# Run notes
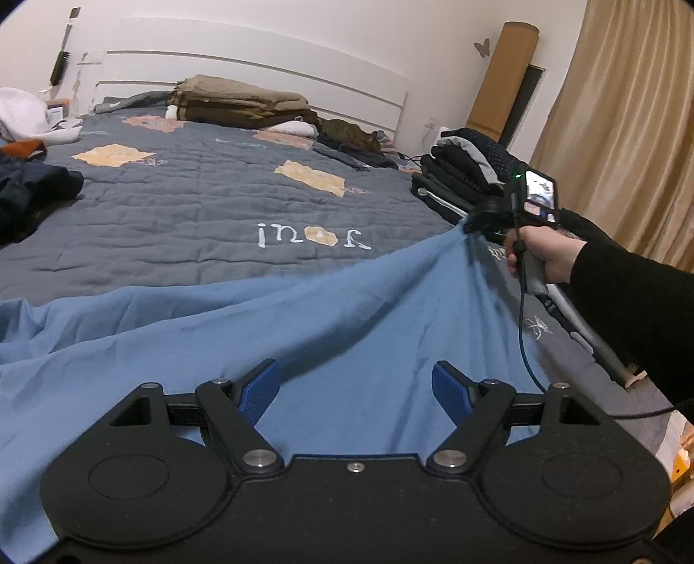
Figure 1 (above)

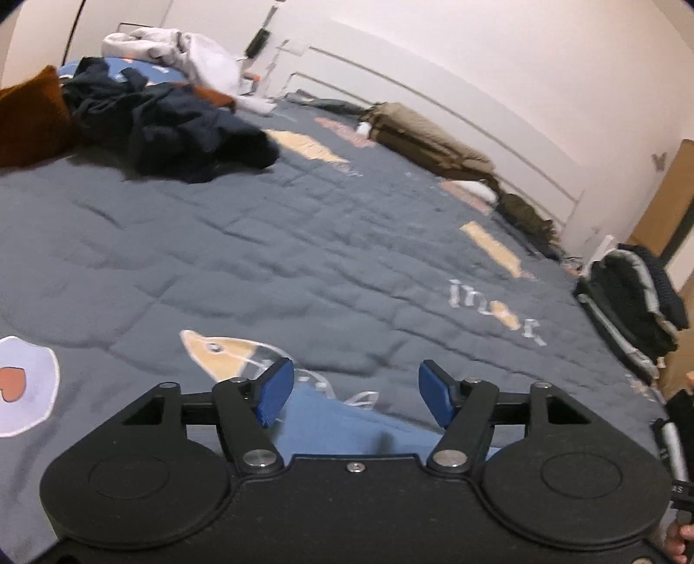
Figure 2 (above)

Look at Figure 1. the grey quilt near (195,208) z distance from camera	0.5m
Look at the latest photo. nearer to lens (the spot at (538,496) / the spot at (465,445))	The spot at (538,496)
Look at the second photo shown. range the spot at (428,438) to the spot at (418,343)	0.1m
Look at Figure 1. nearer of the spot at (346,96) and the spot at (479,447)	The spot at (479,447)
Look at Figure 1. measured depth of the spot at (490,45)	1.7m
